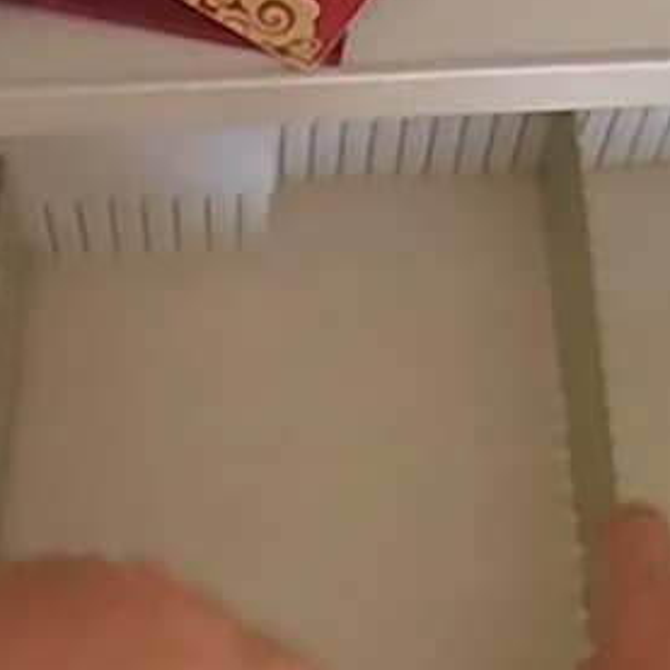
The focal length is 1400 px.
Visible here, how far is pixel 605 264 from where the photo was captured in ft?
1.972

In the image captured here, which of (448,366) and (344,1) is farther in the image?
(448,366)

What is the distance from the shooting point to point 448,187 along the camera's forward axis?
1.990ft

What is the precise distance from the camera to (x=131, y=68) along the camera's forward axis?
38.7 cm

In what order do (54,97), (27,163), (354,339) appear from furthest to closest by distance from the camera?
1. (354,339)
2. (27,163)
3. (54,97)

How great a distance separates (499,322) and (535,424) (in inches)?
1.88

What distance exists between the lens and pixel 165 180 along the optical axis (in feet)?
1.766

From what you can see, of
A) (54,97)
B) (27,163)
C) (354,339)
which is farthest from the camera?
(354,339)

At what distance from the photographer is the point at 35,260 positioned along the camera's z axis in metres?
0.571

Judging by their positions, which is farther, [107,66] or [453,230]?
[453,230]

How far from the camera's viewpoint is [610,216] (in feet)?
1.993

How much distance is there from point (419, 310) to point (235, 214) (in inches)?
3.42

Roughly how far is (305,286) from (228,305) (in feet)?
0.110

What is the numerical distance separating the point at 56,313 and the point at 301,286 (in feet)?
0.333

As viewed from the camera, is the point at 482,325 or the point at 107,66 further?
the point at 482,325

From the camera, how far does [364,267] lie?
0.591 metres

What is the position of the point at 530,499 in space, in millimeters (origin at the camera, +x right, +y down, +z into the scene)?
(73, 61, 537)

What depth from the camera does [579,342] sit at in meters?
0.573

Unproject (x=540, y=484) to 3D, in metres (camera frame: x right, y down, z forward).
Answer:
(0.078, 0.056, 0.541)

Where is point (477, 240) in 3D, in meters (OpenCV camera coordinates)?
(0.061, -0.040, 0.597)

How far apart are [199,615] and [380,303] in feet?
0.889

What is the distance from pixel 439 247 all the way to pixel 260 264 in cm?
7.6

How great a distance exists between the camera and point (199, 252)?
582 millimetres
